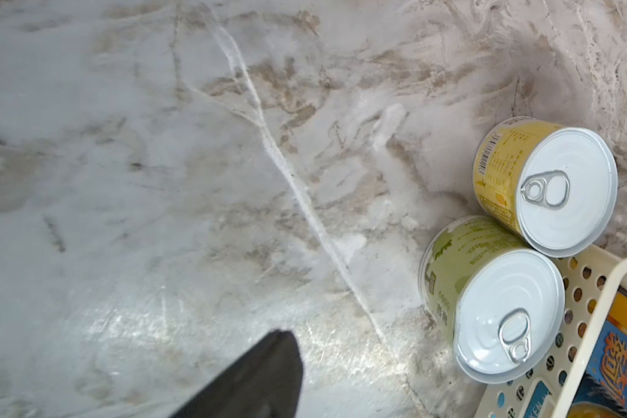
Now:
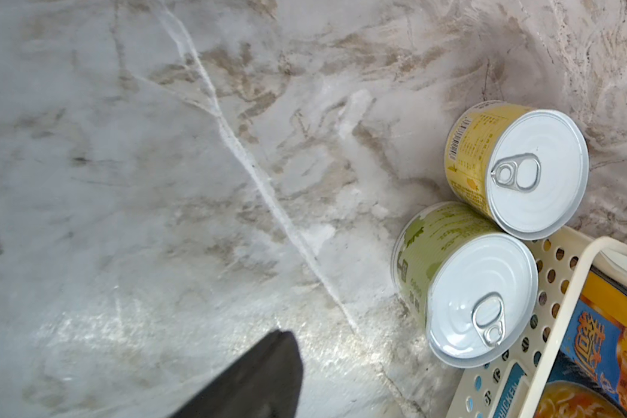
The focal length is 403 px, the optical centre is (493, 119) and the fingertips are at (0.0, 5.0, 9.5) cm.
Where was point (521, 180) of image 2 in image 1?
[550, 197]
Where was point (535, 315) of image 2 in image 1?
[561, 333]
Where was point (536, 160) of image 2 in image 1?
[566, 177]
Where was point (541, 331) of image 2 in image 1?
[567, 350]
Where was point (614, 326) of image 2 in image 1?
out of view
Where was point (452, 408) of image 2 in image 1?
out of view
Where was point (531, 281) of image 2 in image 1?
[558, 299]
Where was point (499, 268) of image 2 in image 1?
[526, 285]
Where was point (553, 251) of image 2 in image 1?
[579, 269]
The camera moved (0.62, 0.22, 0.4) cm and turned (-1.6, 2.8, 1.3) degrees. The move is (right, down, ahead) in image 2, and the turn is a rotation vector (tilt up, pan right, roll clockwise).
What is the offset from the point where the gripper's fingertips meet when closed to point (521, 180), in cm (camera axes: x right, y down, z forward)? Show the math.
Match in image 1: (550, 197)
Lens distortion: small
Corrected for the turn = (550, 197) rotated by (1.6, -2.8, -1.3) degrees = (531, 184)
Disparity in x = 531 - 521 = 10 px
Pixels from centre = 531 - 493 = 38 px
Depth = (focal length · move right - pixels from centre · move ahead) / disparity = (403 · 0.62 - 38 · 0.4) / 10 = (249.86 - 15.2) / 10 = 234.66 / 10 = 23.5 cm
Right of the camera ≈ 1.6 cm
Down from the camera ≈ 3.3 cm
Offset = (right, down, depth) - fingertips = (1.6, 3.3, 23.5) - (0.0, 5.0, 9.5) = (1.6, -1.7, 14.0) cm
Between the fingers? no
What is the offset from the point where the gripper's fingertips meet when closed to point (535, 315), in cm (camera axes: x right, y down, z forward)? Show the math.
Match in image 1: (561, 333)
Lens distortion: small, but non-square pixels can throw off triangulation
Depth by eye ≈ 26.1 cm
Right of the camera ≈ 2.7 cm
Down from the camera ≈ 11.8 cm
Offset = (right, down, depth) - fingertips = (2.7, 11.8, 26.1) - (0.0, 5.0, 9.5) = (2.7, 6.8, 16.6) cm
Between the fingers? no
